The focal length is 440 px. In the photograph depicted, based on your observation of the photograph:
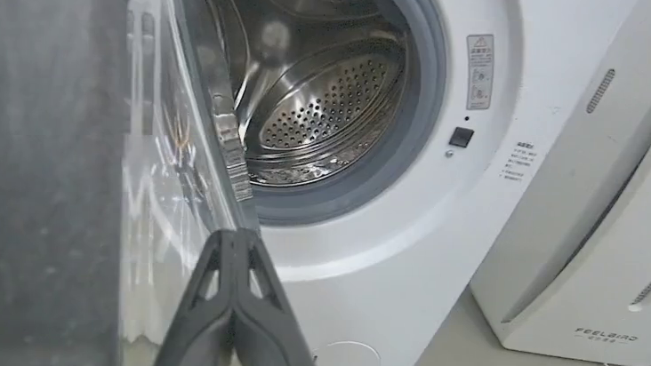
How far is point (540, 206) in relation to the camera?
3.125ft

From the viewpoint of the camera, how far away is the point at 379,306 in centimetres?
63.5

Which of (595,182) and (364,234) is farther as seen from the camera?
(595,182)

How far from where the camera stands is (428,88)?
50.8 cm

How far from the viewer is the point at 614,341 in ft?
3.20

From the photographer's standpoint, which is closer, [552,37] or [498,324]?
[552,37]

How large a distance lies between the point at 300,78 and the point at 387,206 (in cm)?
38.0

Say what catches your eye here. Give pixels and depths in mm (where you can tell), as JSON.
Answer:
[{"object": "machine", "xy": [391, 280], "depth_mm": 614}, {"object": "door", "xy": [175, 133]}]

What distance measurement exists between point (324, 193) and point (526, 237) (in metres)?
0.59

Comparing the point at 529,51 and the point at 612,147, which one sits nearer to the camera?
the point at 529,51

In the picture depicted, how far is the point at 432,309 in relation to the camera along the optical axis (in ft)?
2.13

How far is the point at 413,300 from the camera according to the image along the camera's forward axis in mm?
637

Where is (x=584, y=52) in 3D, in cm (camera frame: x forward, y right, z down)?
(49.4, 26.0, -13.1)

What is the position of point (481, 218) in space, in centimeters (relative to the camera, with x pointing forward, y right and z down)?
(57.8, 19.1, 4.6)

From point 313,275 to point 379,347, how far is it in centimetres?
18.2

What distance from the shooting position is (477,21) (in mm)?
481

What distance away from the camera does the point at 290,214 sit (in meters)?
0.57

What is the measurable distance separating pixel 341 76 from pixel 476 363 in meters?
0.64
